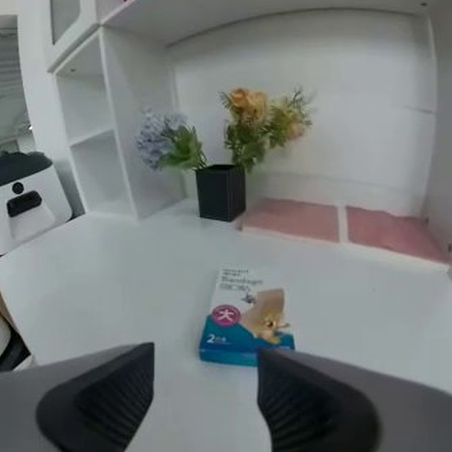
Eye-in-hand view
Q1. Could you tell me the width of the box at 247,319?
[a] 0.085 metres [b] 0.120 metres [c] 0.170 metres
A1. [a] 0.085 metres

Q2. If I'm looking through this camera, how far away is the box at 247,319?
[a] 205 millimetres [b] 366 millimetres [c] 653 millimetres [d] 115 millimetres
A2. [a] 205 millimetres

